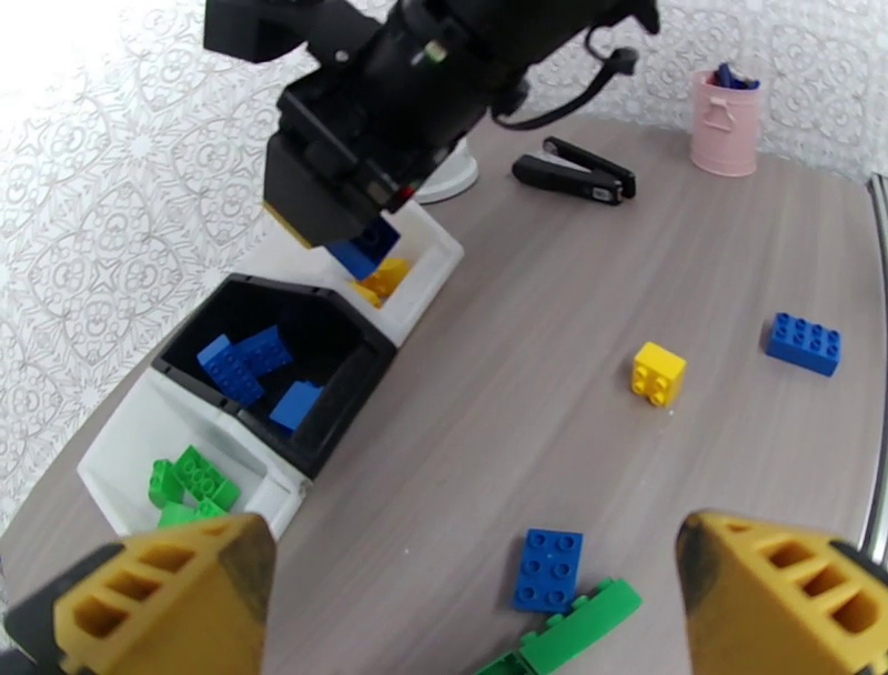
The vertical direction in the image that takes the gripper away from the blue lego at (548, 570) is up.
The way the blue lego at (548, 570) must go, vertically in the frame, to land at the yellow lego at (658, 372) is up.
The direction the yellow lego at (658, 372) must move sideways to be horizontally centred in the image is left.
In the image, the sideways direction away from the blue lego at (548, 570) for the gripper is left.
